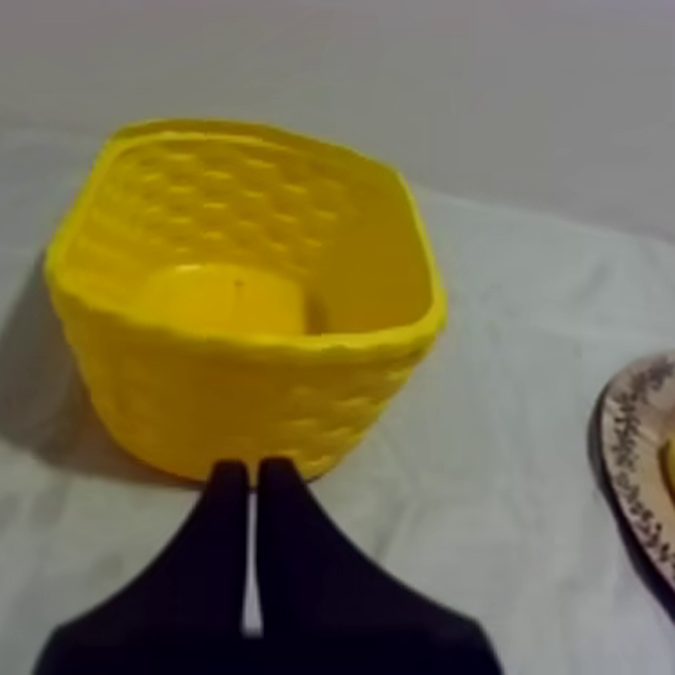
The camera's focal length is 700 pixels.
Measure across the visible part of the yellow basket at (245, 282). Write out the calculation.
Actual span ≈ 18.2 cm
Edges: (52, 299), (444, 299)
Span in pixels = 444 - 52 = 392 px
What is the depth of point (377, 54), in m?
0.620
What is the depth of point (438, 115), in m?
0.650
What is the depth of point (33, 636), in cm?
27.6
